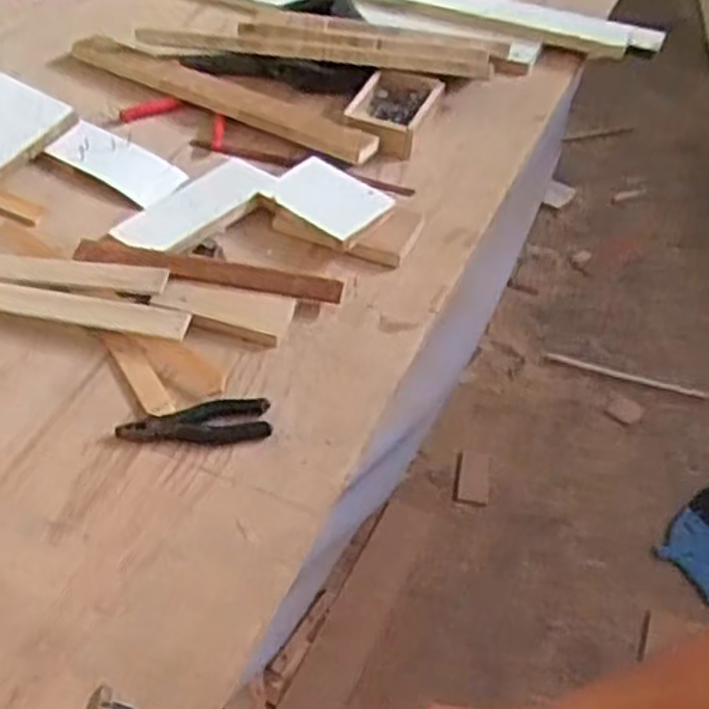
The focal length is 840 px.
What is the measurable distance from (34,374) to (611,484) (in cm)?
121.2

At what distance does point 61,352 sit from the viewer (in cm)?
87.0

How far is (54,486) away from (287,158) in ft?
1.758

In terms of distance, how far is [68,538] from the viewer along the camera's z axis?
0.723 m

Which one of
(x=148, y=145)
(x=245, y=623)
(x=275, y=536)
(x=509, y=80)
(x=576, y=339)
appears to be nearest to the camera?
(x=245, y=623)

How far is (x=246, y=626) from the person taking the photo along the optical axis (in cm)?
66.0

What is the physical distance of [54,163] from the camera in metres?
1.086

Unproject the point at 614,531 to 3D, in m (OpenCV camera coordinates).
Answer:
(0.500, 0.343, 1.618)

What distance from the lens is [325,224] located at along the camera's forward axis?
985mm

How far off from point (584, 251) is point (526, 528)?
2.719 ft

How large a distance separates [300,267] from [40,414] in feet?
1.080

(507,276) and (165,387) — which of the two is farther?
(507,276)

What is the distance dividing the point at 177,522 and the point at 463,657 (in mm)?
883

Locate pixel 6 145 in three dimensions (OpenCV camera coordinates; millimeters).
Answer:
(-431, -255, 1055)

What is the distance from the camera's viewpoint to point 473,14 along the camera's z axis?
1335 mm

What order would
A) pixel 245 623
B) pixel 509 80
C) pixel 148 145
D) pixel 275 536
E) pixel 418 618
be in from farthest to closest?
pixel 418 618 → pixel 509 80 → pixel 148 145 → pixel 275 536 → pixel 245 623

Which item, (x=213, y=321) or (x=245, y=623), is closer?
(x=245, y=623)

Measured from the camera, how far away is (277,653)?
1.378 metres

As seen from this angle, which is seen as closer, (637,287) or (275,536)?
(275,536)

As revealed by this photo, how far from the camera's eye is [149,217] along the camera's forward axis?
3.425 feet

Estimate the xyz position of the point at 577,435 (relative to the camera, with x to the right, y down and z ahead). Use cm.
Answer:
(46.2, 17.2, 176.1)

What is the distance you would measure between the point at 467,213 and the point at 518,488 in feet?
2.492

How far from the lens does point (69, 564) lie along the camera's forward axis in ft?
2.297
